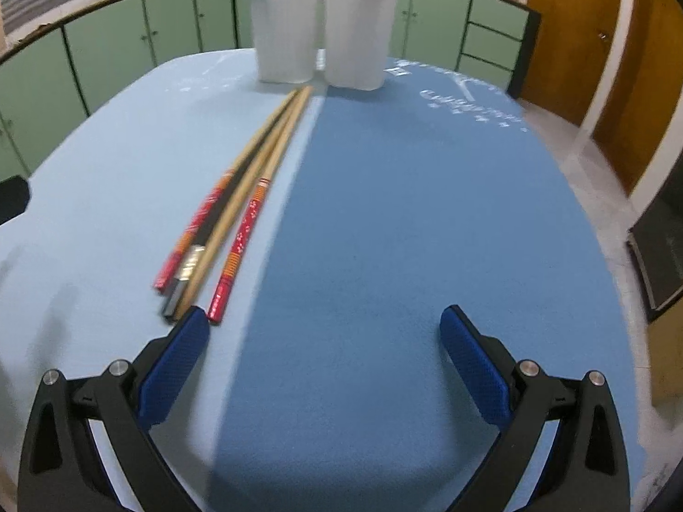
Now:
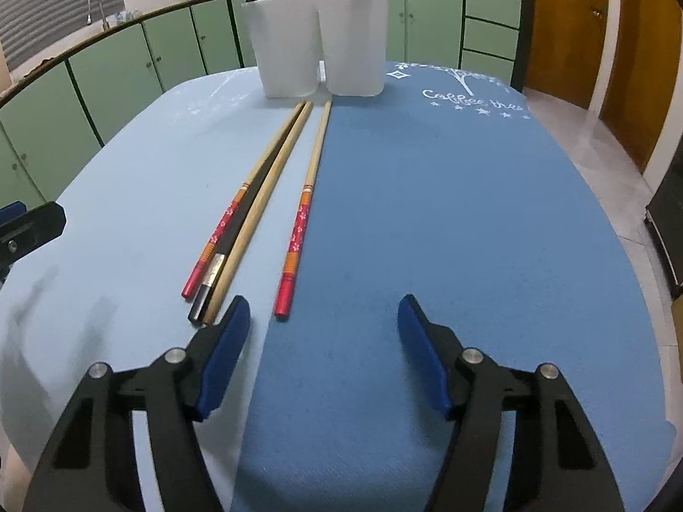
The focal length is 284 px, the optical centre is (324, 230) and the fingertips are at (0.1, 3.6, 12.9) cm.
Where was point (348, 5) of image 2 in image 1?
out of view
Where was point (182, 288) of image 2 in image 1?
[154, 280]
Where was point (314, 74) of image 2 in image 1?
[312, 61]
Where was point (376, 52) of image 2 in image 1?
[379, 46]
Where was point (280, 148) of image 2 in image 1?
[271, 135]
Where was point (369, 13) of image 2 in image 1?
[379, 5]
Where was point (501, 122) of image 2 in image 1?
[499, 132]
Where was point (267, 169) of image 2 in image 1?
[256, 155]
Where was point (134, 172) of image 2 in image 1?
[115, 148]
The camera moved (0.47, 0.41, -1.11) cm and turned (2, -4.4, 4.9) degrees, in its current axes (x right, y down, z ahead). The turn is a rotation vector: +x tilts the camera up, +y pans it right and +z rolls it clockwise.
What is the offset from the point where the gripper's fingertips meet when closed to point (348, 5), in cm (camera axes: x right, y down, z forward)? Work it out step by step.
Match in image 1: out of view, so can't triangulate
Depth ≈ 20.7 cm
Right of the camera ≈ 2.2 cm
Down from the camera ≈ -21.5 cm
From the fingertips = (right, down, depth) - fingertips = (2.2, -21.5, 20.7) - (0.1, 3.6, 12.9) = (2.1, -25.1, 7.8) cm
If I closed now, would that point be between the fingertips? no
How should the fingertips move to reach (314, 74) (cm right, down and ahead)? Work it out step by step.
Match in image 1: (312, 61)
Lens distortion: too large to triangulate
Depth ≈ 28.6 cm
Right of the camera ≈ -1.1 cm
Down from the camera ≈ -17.7 cm
From the fingertips = (right, down, depth) - fingertips = (-1.1, -17.7, 28.6) - (0.1, 3.6, 12.9) = (-1.2, -21.3, 15.7) cm
If I closed now, would that point be between the fingertips? no
